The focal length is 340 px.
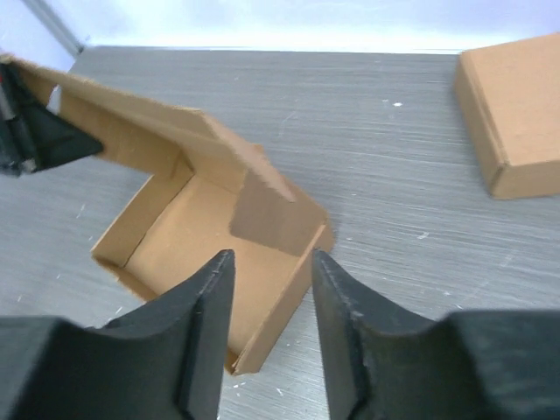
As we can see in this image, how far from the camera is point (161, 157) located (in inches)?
18.29

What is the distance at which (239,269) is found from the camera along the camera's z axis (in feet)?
1.486

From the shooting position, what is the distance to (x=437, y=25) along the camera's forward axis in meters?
0.522

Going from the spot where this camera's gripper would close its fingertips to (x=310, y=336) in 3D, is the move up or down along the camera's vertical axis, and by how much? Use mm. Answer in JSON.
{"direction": "down", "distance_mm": 124}

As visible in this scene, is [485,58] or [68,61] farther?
[68,61]

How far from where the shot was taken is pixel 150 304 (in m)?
0.088

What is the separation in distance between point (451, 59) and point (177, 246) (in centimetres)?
49.8

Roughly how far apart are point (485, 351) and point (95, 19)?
36.48 inches

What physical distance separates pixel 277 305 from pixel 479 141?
31.8 centimetres

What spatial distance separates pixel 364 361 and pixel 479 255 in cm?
39.9

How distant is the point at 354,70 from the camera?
1.829ft

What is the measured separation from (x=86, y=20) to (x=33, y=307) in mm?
621

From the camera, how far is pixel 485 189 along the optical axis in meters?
0.424

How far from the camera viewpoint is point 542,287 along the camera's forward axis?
14.32 inches

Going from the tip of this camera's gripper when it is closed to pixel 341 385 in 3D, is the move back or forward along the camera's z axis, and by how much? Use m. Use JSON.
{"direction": "back", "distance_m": 0.069}

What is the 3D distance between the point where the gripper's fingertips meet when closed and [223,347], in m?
0.045

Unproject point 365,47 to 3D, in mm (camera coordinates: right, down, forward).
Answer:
(151, -280, 574)

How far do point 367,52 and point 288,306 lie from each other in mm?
437

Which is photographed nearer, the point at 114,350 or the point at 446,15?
the point at 114,350

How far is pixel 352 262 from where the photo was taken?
0.425 m

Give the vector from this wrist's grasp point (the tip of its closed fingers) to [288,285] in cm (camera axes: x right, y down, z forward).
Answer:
(1.6, 5.8, 21.4)

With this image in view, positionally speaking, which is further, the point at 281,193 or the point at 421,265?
the point at 421,265

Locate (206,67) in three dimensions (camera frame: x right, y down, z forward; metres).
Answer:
(-0.131, -0.277, 0.649)

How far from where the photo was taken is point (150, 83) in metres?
0.667

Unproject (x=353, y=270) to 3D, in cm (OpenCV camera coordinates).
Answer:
(9.6, 6.9, 42.0)

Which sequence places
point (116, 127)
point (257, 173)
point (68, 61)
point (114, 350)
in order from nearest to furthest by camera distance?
1. point (114, 350)
2. point (257, 173)
3. point (116, 127)
4. point (68, 61)

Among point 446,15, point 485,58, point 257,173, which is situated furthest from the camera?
point 446,15
